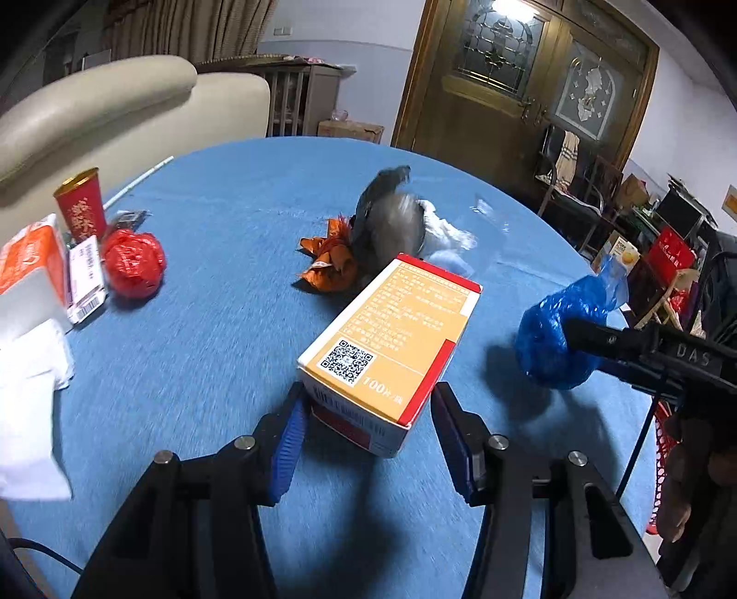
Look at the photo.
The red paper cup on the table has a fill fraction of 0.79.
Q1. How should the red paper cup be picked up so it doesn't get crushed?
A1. Gently, by its sides

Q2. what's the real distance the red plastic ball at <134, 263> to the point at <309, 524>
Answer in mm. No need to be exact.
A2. 203 mm.

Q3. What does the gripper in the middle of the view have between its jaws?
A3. An orange and white box

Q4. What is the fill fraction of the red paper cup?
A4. The red paper cup's fill fraction is 0.79.

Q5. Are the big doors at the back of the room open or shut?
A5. Shut

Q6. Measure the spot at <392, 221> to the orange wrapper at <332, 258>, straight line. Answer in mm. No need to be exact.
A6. 62 mm.

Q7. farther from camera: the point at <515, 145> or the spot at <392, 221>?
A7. The point at <515, 145>.

